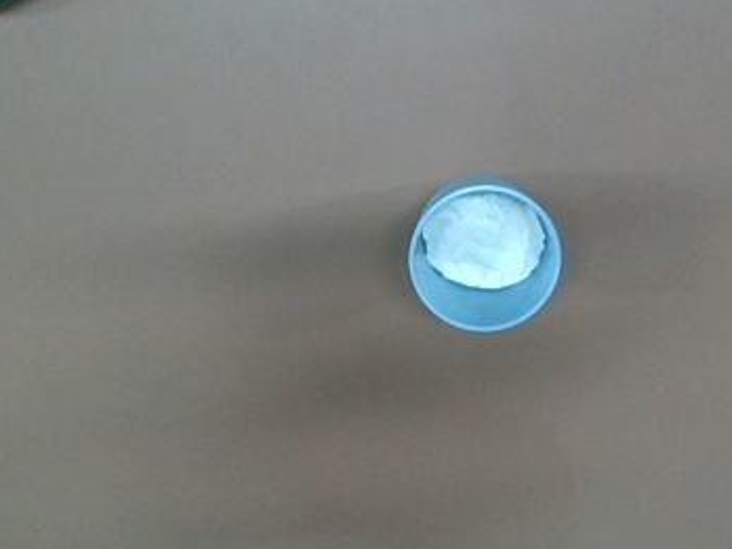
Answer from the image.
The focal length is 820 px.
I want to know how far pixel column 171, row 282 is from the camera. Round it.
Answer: ~0.55m.
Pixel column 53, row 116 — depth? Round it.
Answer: ~0.52m.
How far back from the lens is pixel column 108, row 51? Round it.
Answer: ~0.51m.
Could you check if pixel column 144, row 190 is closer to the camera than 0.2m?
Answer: No.
